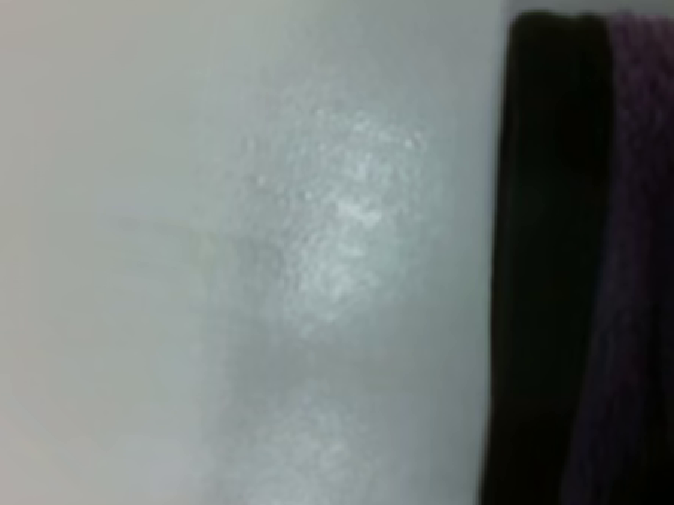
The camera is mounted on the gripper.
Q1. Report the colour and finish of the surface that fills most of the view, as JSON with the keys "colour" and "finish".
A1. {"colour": "pale grey-white", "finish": "shiny"}

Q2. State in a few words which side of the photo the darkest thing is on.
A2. The right side

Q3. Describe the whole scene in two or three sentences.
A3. The blurry view is mostly filled by a plain, pale grey-white surface with bright patches of reflected light. Along the right side is a dark, nearly black upright shape with a rounded top corner, and beside it at the edge is some purple, fabric-like material.

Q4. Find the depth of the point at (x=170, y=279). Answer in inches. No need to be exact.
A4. About 5 in

